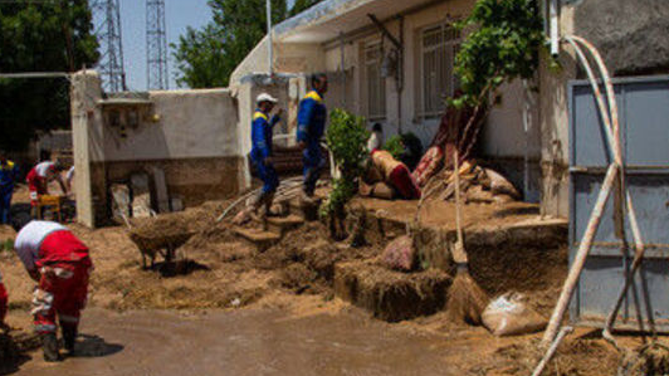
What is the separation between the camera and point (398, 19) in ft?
41.4

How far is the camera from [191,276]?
10.2 m

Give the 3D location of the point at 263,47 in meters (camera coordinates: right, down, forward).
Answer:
(-1.51, -2.99, 16.67)

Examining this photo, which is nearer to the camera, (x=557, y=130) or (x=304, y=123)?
(x=557, y=130)

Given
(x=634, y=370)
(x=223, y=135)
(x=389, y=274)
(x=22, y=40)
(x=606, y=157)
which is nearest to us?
(x=634, y=370)

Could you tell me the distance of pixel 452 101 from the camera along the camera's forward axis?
859 centimetres

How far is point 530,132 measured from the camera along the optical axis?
28.5 feet

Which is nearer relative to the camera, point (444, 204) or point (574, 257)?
point (574, 257)

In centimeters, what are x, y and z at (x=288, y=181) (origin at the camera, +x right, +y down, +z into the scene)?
(-74, -10, 1253)

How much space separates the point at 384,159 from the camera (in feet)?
34.1

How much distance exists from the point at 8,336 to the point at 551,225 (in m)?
4.95

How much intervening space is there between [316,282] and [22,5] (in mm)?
17486

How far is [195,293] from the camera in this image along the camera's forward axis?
30.8 feet

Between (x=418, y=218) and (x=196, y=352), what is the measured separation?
112 inches

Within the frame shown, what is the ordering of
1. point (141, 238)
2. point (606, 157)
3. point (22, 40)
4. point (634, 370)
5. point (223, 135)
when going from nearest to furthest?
point (634, 370) < point (606, 157) < point (141, 238) < point (223, 135) < point (22, 40)

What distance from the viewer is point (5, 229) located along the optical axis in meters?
15.0

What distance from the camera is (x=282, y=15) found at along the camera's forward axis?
34.3m

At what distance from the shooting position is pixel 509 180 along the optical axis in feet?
31.4

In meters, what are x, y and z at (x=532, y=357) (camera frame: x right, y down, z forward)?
(1.38, 1.18, 5.43)

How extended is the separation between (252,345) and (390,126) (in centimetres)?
677

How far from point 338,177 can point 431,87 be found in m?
2.46

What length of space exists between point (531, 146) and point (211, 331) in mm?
4032

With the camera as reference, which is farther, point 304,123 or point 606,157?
point 304,123
